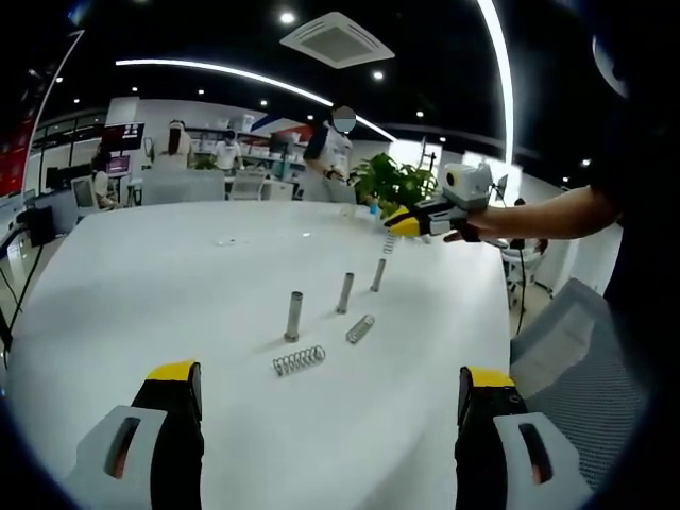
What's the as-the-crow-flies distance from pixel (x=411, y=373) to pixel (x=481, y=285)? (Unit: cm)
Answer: 45.2
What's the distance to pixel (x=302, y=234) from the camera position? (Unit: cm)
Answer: 64.2
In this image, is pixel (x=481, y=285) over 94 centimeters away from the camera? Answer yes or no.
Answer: no
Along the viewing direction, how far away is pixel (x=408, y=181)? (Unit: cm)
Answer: 81.8
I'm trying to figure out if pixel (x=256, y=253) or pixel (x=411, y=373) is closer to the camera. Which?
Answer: pixel (x=411, y=373)
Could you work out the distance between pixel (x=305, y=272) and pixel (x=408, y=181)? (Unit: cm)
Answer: 63.5
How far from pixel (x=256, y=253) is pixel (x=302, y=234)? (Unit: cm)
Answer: 21.8
